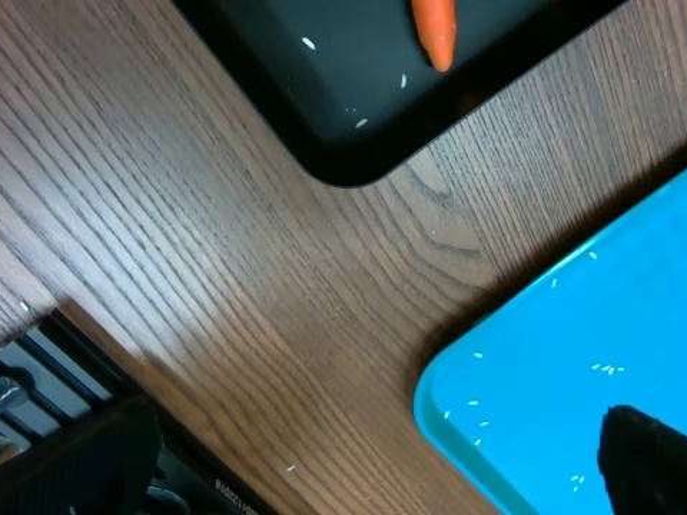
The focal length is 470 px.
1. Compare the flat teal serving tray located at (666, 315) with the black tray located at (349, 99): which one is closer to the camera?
The black tray, I think.
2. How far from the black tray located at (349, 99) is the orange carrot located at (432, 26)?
About 4.8 cm.
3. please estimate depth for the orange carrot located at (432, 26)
It's 19.1 cm away.
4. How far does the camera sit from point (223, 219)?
Looks like 23.8 cm.
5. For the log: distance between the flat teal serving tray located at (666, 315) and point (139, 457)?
Somewhere around 30.5 cm.
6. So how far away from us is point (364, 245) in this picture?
Around 24.8 cm.
